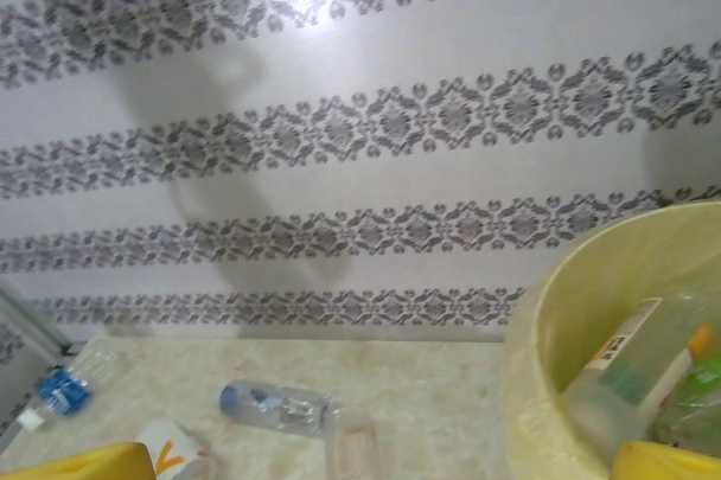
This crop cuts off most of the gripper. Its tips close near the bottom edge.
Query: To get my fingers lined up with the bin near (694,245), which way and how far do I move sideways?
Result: 9.6 inches right
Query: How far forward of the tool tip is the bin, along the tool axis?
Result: 10.4 inches
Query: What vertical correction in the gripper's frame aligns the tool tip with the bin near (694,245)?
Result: 2.0 inches down
